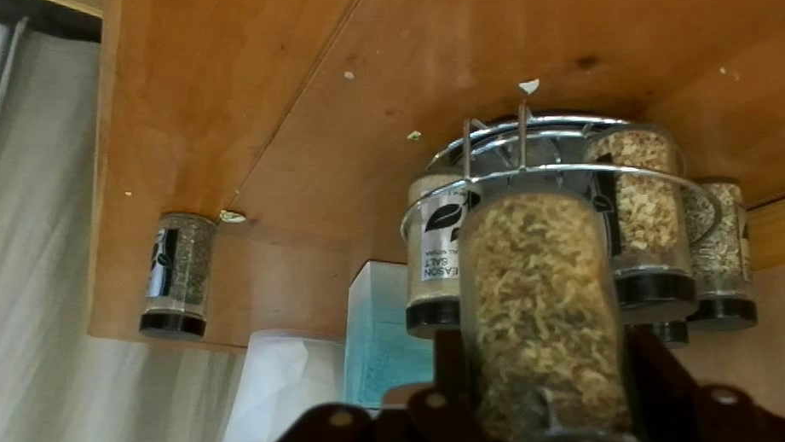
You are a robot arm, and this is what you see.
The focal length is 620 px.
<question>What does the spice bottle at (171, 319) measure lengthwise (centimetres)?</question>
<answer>9.4</answer>
